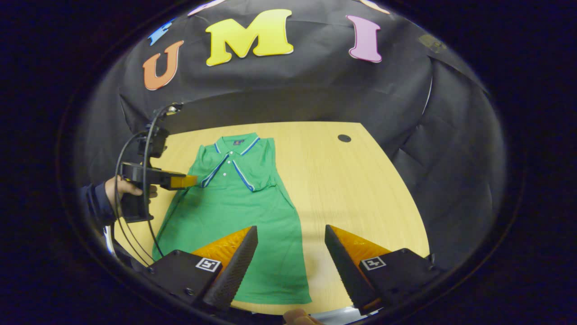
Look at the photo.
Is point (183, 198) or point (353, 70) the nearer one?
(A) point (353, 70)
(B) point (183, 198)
(B) point (183, 198)
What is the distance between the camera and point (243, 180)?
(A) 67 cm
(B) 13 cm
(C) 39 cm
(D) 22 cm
(C) 39 cm
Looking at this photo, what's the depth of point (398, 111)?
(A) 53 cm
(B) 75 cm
(A) 53 cm
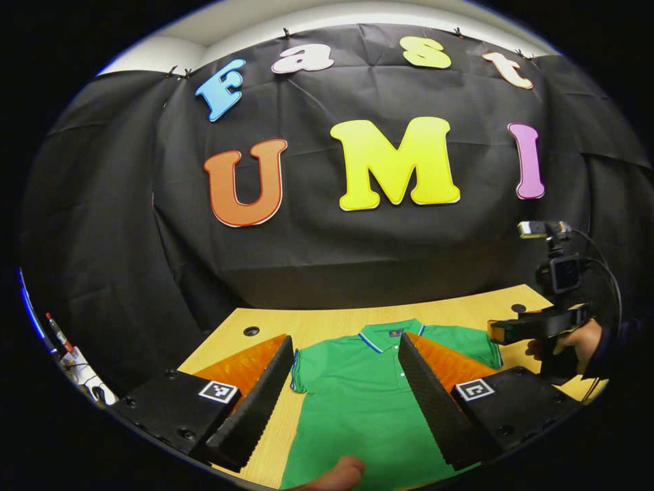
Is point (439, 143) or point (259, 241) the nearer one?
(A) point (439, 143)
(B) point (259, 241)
(A) point (439, 143)
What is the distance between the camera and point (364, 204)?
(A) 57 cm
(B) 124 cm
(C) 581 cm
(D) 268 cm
(A) 57 cm
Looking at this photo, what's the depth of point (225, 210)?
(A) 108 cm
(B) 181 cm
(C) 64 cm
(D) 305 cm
(C) 64 cm
